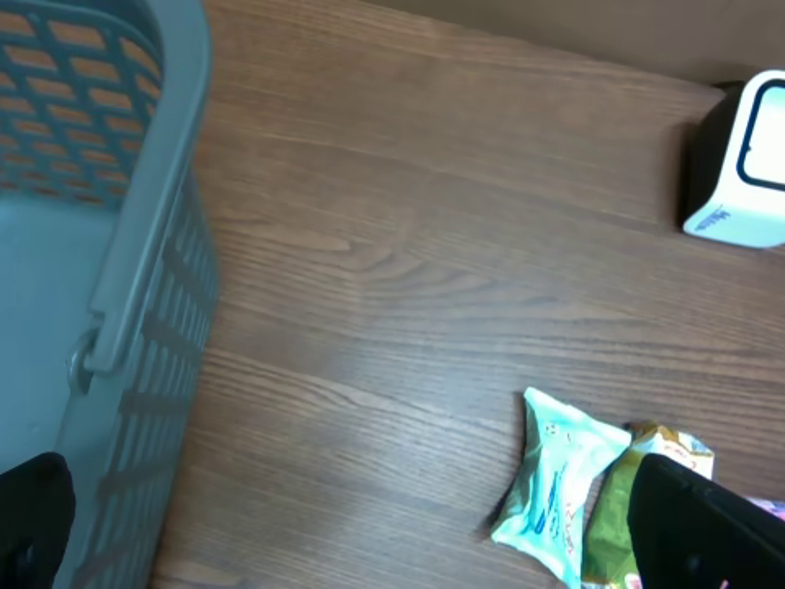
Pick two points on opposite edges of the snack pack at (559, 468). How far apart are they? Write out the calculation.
Actual size ≈ 11.7 cm
Edges: (529, 554), (580, 410)
Apparent size = √((580 - 529)² + (554 - 410)²) = 153 px
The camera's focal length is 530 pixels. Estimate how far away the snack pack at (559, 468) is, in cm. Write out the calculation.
Distance = focal length · actual size / apparent size = 530 · 11.7 / 153 = 40.5 cm
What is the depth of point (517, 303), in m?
0.466
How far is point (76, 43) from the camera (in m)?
0.257
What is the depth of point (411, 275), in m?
0.470
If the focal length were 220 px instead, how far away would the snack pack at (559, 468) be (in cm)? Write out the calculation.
Distance = focal length · actual size / apparent size = 220 · 11.7 / 153 = 16.8 cm
